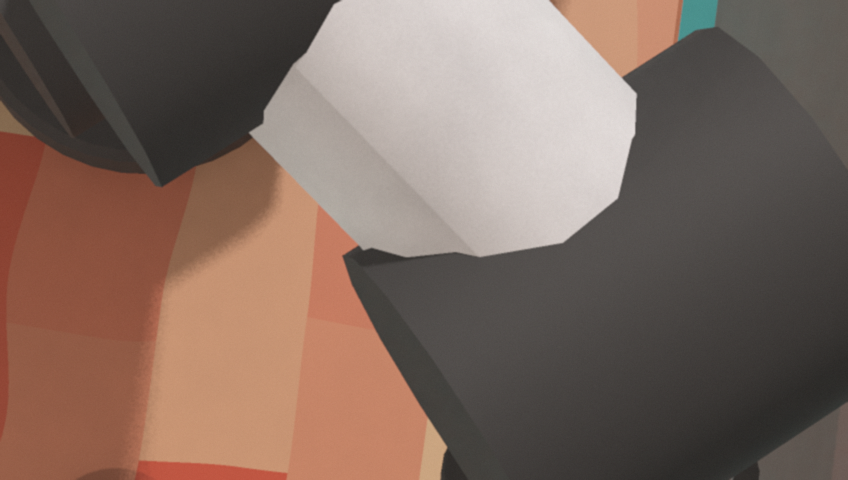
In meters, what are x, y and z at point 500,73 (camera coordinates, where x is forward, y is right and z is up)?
(0.785, 0.020, 0.043)

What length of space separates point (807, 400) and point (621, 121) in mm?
90

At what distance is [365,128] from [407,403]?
448 millimetres

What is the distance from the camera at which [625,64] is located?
1.247 meters

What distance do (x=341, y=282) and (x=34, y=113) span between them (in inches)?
5.54

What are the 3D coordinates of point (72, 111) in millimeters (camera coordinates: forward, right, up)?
(1094, -126, 46)

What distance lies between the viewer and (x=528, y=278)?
0.787 metres

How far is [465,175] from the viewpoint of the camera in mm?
786

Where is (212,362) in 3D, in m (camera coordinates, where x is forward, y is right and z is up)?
(1.221, -0.085, -0.049)

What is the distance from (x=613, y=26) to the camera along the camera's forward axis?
4.097 feet

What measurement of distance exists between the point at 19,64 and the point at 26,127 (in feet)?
0.105

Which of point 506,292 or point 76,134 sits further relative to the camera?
point 76,134

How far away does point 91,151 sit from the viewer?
1199 mm

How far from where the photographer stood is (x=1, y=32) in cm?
115.6

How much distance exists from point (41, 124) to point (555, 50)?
442 millimetres

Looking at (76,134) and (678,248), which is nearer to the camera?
(678,248)

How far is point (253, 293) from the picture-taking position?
1.226 metres

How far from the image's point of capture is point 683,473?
2.639 feet

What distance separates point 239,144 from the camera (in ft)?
4.017

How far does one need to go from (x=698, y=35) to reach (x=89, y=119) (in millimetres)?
336
